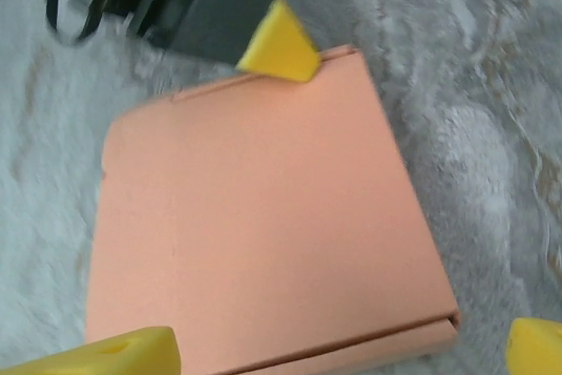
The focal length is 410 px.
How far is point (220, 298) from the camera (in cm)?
15.6
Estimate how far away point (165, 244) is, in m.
0.17
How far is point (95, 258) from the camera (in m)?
0.18
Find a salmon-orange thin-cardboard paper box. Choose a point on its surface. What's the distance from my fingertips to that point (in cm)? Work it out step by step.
Where the fingertips would meet: pixel (342, 341), depth ≈ 9.3 cm
Salmon-orange thin-cardboard paper box: pixel (263, 230), depth ≈ 16.8 cm
Forward = object depth − fingertip depth = 16.8 − 9.3 = 7.5 cm
Right of the fingertips ≈ -3.1 cm
Down from the fingertips ≈ -1.7 cm
Total distance = √(forward² + right² + down²) = √(7.5² + (-3.1)² + (-1.7)²) = 8.3 cm
